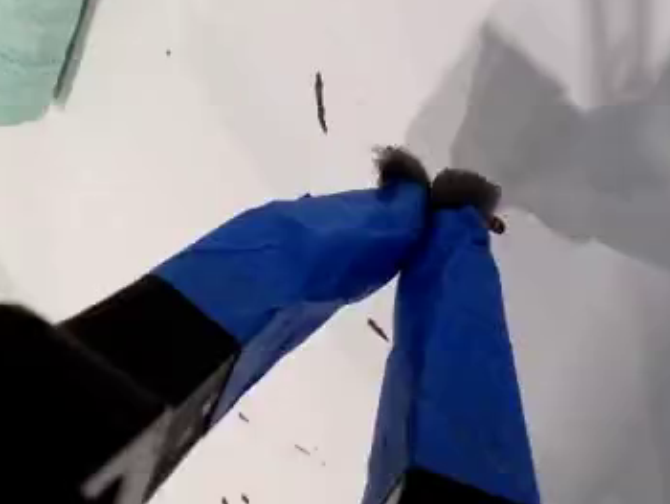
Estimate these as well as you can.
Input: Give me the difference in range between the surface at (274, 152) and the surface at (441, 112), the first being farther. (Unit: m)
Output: 0.032 metres.
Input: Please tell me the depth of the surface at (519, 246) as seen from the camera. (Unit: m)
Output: 0.168 metres.
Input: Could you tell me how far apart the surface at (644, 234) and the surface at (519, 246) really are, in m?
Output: 0.025 metres.
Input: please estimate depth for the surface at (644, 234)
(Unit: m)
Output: 0.150 metres.
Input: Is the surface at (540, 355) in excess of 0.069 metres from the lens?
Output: Yes.
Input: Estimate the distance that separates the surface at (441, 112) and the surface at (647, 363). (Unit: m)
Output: 0.058 metres.
